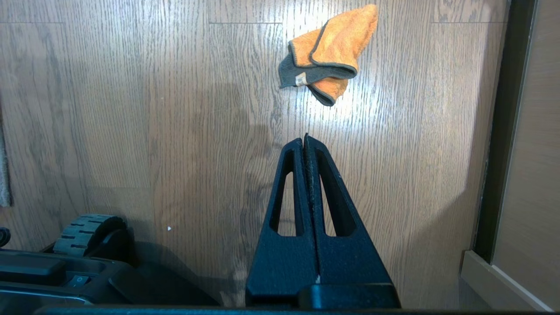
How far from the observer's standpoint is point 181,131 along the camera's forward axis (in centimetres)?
52.2

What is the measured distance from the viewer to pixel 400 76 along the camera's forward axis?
0.499 m

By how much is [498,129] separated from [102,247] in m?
0.714

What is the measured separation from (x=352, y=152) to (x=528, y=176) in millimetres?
273

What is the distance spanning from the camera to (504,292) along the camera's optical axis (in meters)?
0.450

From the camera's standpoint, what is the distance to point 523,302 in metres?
0.416

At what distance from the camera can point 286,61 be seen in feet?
1.579

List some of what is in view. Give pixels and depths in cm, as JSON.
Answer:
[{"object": "cloth", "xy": [326, 54], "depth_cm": 44.9}]

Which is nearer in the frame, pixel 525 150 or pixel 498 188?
pixel 525 150

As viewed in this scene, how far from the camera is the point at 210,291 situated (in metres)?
0.585

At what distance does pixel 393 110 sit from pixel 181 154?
15.83 inches

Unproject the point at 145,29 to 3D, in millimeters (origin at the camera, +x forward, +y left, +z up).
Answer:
(490, 235, 224)

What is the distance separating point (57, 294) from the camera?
31.3cm

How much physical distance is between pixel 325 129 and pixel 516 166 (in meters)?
0.319

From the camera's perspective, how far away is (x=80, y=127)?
1.717 ft

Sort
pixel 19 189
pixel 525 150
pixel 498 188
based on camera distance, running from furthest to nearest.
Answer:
pixel 19 189 → pixel 498 188 → pixel 525 150

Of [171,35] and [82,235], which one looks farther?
[171,35]

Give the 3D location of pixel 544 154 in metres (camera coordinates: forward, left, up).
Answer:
(0.400, -0.388, 0.003)
